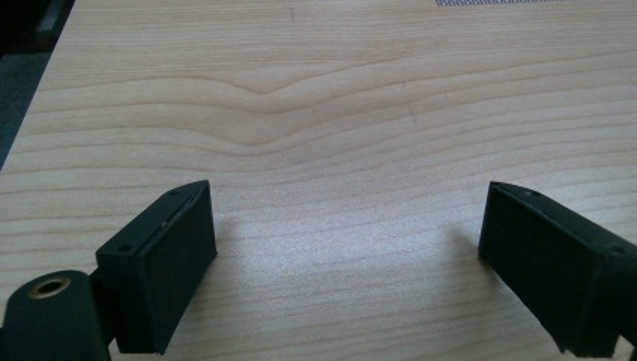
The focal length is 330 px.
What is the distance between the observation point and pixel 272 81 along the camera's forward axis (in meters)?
0.135

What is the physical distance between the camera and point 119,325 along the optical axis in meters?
0.062

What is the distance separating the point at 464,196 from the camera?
0.111 metres

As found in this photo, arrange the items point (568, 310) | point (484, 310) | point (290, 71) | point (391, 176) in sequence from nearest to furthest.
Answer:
1. point (568, 310)
2. point (484, 310)
3. point (391, 176)
4. point (290, 71)

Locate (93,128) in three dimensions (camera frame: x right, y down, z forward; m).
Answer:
(-0.086, -0.020, 0.124)

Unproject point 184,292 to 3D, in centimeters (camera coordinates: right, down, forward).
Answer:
(-3.0, 2.5, 7.3)

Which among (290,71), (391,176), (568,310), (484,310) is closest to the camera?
(568,310)

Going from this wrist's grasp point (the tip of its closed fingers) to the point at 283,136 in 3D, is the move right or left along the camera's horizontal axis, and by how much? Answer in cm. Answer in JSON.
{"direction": "left", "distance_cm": 2.3}

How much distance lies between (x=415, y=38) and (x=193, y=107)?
10.2 centimetres

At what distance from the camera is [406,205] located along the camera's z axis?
109 millimetres

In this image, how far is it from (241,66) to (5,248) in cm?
10.3

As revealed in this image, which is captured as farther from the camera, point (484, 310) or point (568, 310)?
point (484, 310)

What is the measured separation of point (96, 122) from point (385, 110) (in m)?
0.112

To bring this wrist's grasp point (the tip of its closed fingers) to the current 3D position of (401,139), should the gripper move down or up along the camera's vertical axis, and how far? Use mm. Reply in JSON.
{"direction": "up", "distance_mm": 23}

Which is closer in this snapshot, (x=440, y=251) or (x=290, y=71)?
(x=440, y=251)

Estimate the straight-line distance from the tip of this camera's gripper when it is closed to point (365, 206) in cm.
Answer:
0.8

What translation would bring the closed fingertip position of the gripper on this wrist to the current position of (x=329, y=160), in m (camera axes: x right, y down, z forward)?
(-0.006, -0.015, 0.004)

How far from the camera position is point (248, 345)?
0.294 feet

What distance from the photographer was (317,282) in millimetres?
97

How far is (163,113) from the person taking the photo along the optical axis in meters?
0.127

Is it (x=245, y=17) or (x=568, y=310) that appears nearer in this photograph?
(x=568, y=310)

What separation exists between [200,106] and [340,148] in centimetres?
5.8

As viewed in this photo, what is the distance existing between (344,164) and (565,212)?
66mm

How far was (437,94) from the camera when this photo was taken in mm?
132

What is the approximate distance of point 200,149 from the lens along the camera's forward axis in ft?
0.392

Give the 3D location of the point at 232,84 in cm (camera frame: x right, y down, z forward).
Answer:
(-3.6, -3.9, 13.4)

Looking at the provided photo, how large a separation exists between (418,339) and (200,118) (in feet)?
0.350
